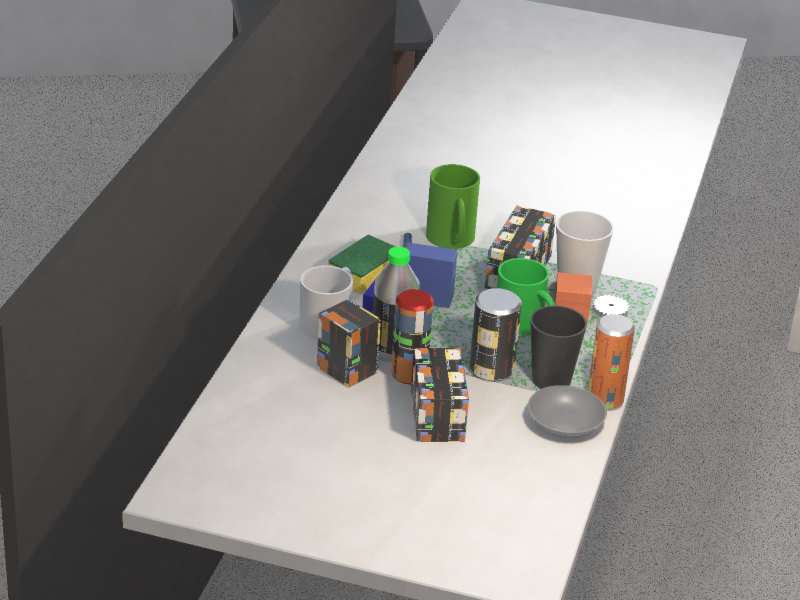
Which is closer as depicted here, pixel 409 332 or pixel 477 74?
pixel 409 332

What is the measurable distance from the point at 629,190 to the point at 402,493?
91.7 cm

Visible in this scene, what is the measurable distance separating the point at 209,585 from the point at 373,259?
83.7cm

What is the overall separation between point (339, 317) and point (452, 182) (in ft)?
1.505

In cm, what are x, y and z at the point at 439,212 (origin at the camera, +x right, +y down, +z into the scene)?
(6.2, -13.8, 302.2)

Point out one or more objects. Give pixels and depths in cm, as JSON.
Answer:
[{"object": "can", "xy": [611, 359], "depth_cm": 266.2}]

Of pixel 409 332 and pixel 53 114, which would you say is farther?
pixel 53 114

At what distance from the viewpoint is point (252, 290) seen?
11.052ft

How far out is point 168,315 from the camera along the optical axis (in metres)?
2.955

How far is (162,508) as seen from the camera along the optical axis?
8.145 ft

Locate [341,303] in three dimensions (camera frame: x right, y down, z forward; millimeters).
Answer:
(-84, 5, 2733)

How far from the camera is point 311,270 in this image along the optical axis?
282.9 cm

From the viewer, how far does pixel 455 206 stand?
118.42 inches

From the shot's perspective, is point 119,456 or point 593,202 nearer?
point 119,456

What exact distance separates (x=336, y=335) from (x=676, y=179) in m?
0.850

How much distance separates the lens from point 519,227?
2.965 m

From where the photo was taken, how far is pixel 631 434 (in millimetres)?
3913

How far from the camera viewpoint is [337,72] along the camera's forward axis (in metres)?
3.621
